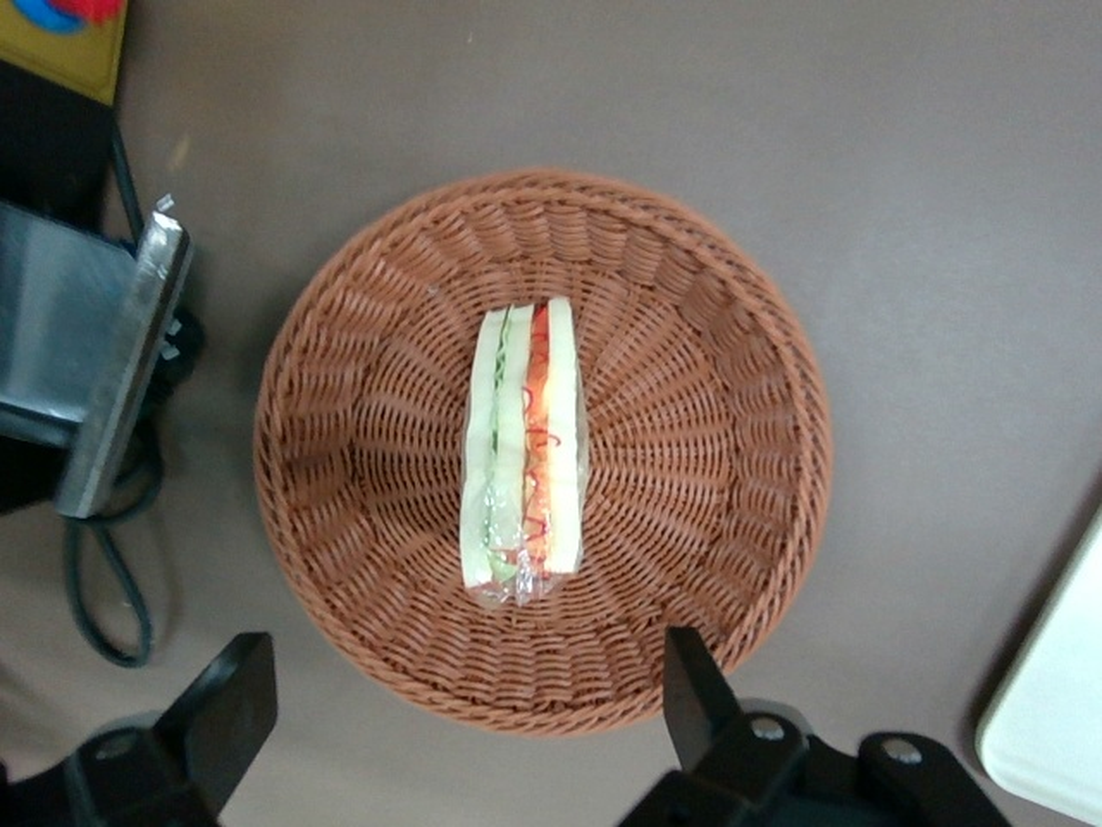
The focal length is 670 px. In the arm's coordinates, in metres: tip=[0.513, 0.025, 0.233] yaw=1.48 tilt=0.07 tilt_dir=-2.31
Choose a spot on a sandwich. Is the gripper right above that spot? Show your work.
Sandwich: pixel (526, 462)
Going straight down, the gripper lands at: (541, 516)
Error right in the picture: about -0.008 m
Error up in the picture: about 0.019 m
Picture right, in the arm's axes = (cos(yaw), sin(yaw)) = (cos(1.48), sin(1.48)) = (0.091, 0.996)
Picture up, in the arm's axes = (-sin(yaw), cos(yaw)) = (-0.996, 0.091)
Move = error right * picture right + error up * picture up = -0.008 * (0.091, 0.996) + 0.019 * (-0.996, 0.091) = (-0.020, -0.006) m
New position = tip + move = (0.513, 0.025) + (-0.020, -0.006) = (0.493, 0.019) m
Distance to move = sqrt((-0.020)^2 + (-0.006)^2) = 0.021 m
Lined up (within 0.02 m)? 0.021 >= 0.02, so no
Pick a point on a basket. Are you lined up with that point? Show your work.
Basket: pixel (346, 466)
Going straight down, the gripper lands at: (541, 516)
Error right in the picture: about -0.121 m
Error up in the picture: about 0.001 m
Picture right, in the arm's axes = (cos(yaw), sin(yaw)) = (cos(1.48), sin(1.48)) = (0.091, 0.996)
Picture up, in the arm's axes = (-sin(yaw), cos(yaw)) = (-0.996, 0.091)
Move = error right * picture right + error up * picture up = -0.121 * (0.091, 0.996) + 0.001 * (-0.996, 0.091) = (-0.012, -0.120) m
New position = tip + move = (0.513, 0.025) + (-0.012, -0.120) = (0.501, -0.095) m
Distance to move = sqrt((-0.012)^2 + (-0.120)^2) = 0.121 m
Lined up (within 0.02 m)? 0.121 >= 0.02, so no
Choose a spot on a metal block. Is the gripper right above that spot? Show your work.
Metal block: pixel (105, 371)
Going straight down, the gripper lands at: (541, 516)
Error right in the picture: about -0.209 m
Error up in the picture: about 0.059 m
Picture right, in the arm's axes = (cos(yaw), sin(yaw)) = (cos(1.48), sin(1.48)) = (0.091, 0.996)
Picture up, in the arm's axes = (-sin(yaw), cos(yaw)) = (-0.996, 0.091)
Move = error right * picture right + error up * picture up = -0.209 * (0.091, 0.996) + 0.059 * (-0.996, 0.091) = (-0.078, -0.203) m
New position = tip + move = (0.513, 0.025) + (-0.078, -0.203) = (0.435, -0.178) m
Distance to move = sqrt((-0.078)^2 + (-0.203)^2) = 0.217 m
Lined up (within 0.02 m)? 0.217 >= 0.02, so no
